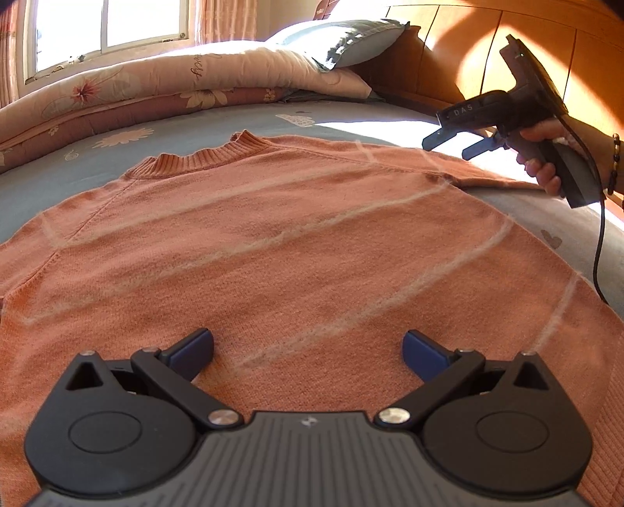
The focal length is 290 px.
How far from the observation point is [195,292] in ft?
0.57

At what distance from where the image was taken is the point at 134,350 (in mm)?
135

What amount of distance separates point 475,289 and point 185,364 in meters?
0.19

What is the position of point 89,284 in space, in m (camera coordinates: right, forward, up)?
(-0.160, 0.168, -0.016)

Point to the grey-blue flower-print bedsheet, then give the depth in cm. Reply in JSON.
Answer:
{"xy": [97, 152], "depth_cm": 43.8}

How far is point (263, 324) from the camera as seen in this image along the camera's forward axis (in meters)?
0.16

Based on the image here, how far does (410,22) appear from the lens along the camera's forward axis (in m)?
0.75

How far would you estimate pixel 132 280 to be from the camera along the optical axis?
175 mm

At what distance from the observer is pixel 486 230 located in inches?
9.81

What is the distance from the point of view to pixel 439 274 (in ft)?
0.64

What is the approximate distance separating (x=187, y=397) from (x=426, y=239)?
216 mm

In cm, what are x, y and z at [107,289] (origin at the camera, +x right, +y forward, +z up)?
(-14.1, 16.7, -1.8)

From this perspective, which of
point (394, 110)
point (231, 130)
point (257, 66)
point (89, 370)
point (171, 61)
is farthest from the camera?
point (394, 110)

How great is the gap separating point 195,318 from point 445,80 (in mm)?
990

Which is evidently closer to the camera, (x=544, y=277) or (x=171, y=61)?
(x=544, y=277)

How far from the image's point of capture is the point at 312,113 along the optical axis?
2.173 ft

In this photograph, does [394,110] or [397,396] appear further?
[394,110]

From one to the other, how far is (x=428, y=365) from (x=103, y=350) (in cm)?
17.0
